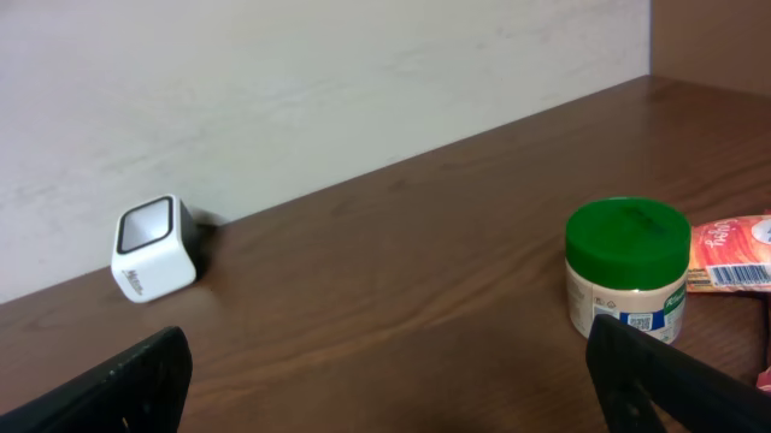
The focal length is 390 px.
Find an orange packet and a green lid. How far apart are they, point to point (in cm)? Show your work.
Orange packet: pixel (729, 268), depth: about 25.0 cm
Green lid: pixel (628, 248), depth: about 22.1 cm
Difference in the image plane: about 8.6 cm
Depth difference = 25.0 - 22.1 = 2.9 cm
Straight-line distance = sqrt(difference in the image plane^2 + depth difference^2) = sqrt(8.6^2 + 2.9^2) = 9.1 cm
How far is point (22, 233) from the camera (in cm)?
56.6
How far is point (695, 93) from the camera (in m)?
0.546
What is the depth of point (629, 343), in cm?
8.2
